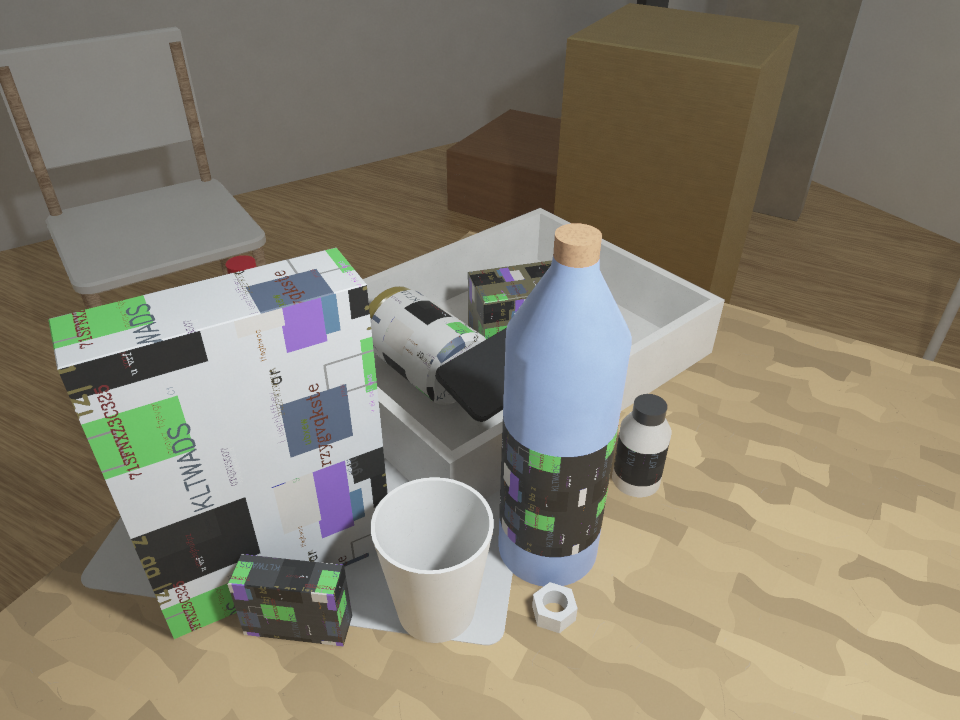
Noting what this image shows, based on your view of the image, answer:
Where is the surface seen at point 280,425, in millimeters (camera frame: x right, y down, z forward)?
(-141, 46, 527)

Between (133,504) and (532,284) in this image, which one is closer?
(133,504)

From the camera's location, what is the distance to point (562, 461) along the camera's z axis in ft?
1.776

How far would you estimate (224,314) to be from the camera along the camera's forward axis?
46.8 centimetres

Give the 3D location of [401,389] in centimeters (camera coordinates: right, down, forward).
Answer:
(-8.7, 3.3, 83.3)

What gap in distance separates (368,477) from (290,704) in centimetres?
17.5

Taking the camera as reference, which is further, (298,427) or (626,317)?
(626,317)

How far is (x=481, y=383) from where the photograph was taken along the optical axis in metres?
0.747

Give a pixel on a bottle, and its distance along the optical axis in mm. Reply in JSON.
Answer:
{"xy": [642, 447], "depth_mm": 676}

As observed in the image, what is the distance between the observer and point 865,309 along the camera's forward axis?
240.0cm

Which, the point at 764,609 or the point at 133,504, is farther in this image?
the point at 764,609

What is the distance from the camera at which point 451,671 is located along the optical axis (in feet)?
1.884

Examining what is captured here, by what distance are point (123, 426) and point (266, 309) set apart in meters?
0.114

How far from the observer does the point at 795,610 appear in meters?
0.619

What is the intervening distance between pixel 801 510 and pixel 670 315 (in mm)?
292

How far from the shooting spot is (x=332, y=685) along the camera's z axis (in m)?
0.565

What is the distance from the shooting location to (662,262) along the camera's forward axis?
182.4 centimetres

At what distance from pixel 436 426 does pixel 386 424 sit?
0.272 feet
